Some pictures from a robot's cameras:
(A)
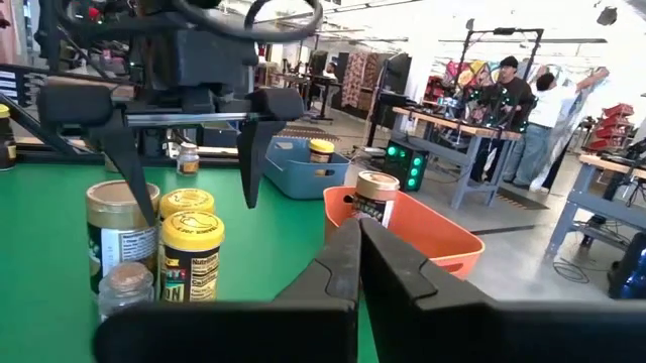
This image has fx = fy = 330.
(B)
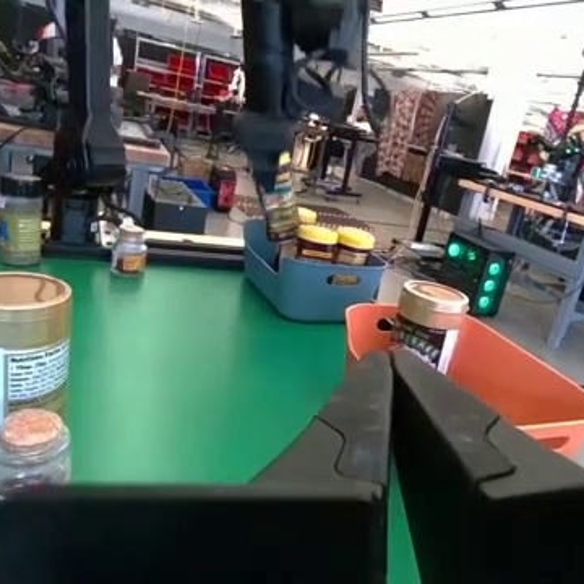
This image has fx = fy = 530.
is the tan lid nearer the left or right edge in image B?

left

